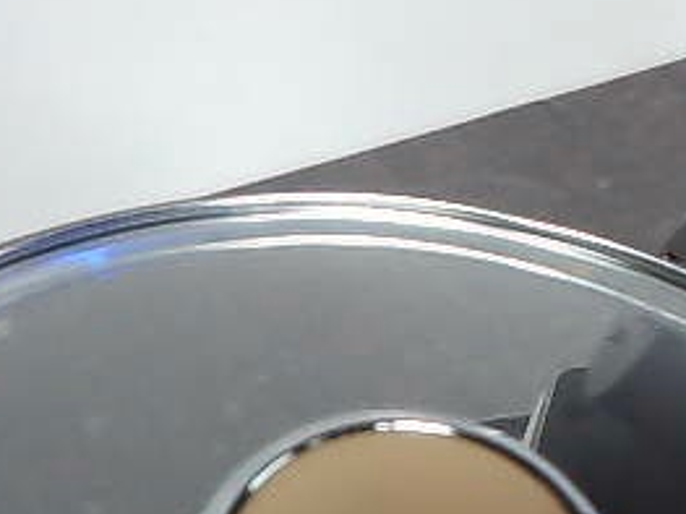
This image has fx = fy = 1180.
Need depth of the surface at [379, 144] from the camera. Use a full sentence.
=> Relative to the camera, the surface at [379, 144] sits at a depth of 951 mm.
What is the depth value of the surface at [170, 400]? Use a full sentence.
=> From the look of it, the surface at [170, 400] is 193 mm from the camera.
Estimate the camera's range to the surface at [525, 510]. Use a full sentence.
=> The camera sees the surface at [525, 510] at a depth of 116 mm.
What is the direct line distance between the surface at [170, 400] and the surface at [379, 144]? Use a full sentence.
=> In the real scene, the surface at [170, 400] and the surface at [379, 144] are separated by 768 mm, point to point.
From this vantage point, how far off is the surface at [254, 92]? Use a full sentence.
=> The surface at [254, 92] lies at roughly 881 mm from the camera.
What distance is the surface at [460, 238] from the camera at? Use a full sentence.
=> From the lens, the surface at [460, 238] is about 228 mm away.
